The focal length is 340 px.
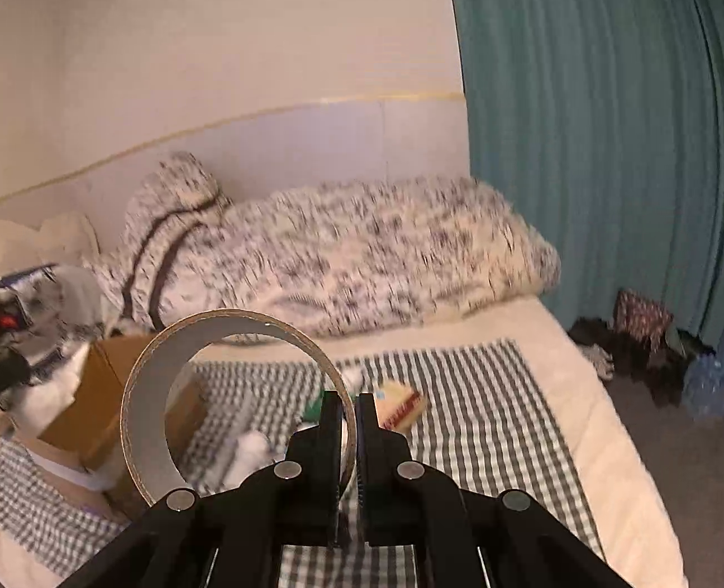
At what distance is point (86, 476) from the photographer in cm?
25.8

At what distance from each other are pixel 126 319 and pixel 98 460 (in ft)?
2.12

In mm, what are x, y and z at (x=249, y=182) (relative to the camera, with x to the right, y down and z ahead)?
(-479, -484, 1380)

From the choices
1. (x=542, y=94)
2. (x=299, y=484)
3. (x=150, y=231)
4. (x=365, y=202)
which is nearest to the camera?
(x=299, y=484)

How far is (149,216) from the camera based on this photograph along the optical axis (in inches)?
33.05

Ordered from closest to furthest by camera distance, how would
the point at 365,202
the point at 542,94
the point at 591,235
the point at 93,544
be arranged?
the point at 93,544 < the point at 365,202 < the point at 542,94 < the point at 591,235

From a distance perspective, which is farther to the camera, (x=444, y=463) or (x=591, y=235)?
(x=591, y=235)

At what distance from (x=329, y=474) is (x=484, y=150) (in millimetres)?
1473

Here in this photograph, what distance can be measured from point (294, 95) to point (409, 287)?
1.01 m

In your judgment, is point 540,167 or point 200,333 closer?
point 200,333

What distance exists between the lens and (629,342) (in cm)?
140.8

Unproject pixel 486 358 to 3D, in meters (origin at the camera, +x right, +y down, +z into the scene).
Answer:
(0.229, 0.116, 0.597)

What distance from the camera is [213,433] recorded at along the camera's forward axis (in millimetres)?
497

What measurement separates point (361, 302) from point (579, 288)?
1.38m

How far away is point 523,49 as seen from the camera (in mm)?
1068

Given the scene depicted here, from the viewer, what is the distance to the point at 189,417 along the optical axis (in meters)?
0.48

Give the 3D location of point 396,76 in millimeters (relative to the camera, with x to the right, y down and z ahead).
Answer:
(146, -862, 1164)

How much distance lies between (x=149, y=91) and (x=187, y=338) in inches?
68.95

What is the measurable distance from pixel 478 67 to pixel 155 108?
145.2 centimetres

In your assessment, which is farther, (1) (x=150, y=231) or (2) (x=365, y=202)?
(2) (x=365, y=202)

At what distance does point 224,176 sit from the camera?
1.37 meters

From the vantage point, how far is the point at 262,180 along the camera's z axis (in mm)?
1374

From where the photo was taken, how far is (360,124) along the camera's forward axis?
1.26 metres
